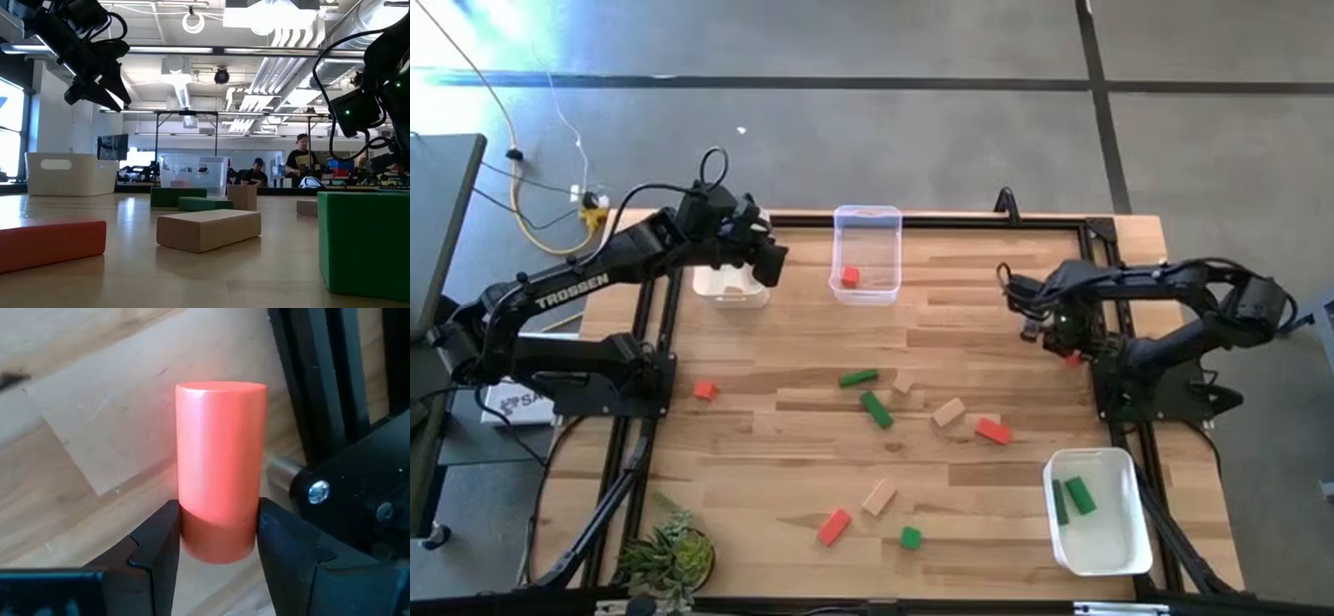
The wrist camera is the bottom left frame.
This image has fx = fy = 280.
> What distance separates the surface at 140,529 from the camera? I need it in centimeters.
7.8 centimeters.
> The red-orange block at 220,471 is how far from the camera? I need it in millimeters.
87 millimeters.
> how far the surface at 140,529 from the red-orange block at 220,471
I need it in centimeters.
3.0 centimeters.
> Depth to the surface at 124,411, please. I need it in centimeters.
9.5 centimeters.
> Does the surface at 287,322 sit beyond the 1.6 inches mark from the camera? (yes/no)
Yes.
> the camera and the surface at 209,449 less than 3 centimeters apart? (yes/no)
No.
